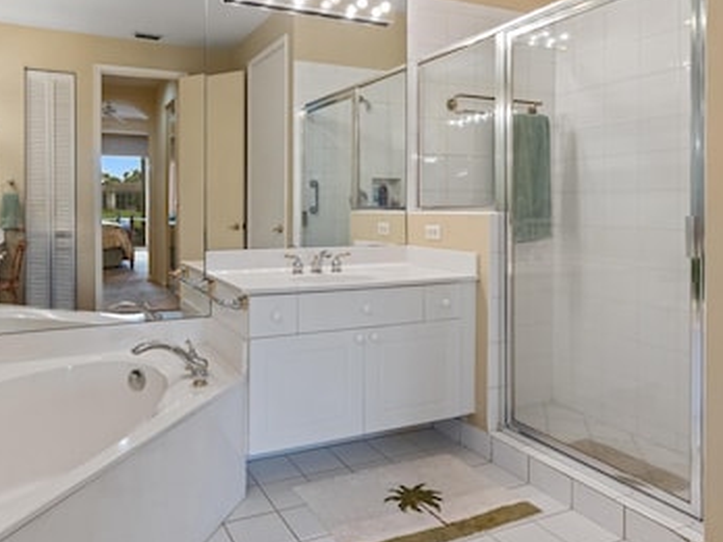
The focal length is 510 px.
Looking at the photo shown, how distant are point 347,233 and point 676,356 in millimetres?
1495

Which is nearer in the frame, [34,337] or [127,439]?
[127,439]

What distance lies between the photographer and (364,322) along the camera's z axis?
85.3 inches

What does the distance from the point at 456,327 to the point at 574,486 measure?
716 millimetres

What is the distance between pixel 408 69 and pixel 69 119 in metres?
1.67

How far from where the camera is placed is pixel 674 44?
90.6 inches

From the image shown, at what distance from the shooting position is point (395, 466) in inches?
93.8

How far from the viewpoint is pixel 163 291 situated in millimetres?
2178

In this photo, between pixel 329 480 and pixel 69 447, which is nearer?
pixel 69 447

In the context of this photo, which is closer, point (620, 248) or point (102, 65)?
point (102, 65)

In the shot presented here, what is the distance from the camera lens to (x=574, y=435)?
2473 millimetres

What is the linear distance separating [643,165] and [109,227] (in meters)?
2.39

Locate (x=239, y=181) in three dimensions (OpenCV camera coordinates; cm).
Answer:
(-58, -42, 229)

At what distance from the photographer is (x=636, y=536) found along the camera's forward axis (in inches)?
77.8

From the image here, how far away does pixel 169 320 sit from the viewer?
7.11ft

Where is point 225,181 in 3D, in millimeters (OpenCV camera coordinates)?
(-644, -420, 2258)

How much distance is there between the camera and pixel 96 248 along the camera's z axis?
203cm

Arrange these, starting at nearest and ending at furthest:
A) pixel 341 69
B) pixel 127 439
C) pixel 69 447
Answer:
pixel 127 439 < pixel 69 447 < pixel 341 69

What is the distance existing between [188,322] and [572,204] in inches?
74.2

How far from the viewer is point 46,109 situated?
185cm

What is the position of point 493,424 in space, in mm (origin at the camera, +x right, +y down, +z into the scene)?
(553, 664, 2510)

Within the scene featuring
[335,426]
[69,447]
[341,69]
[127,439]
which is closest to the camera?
[127,439]

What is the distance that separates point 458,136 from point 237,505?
1964 mm
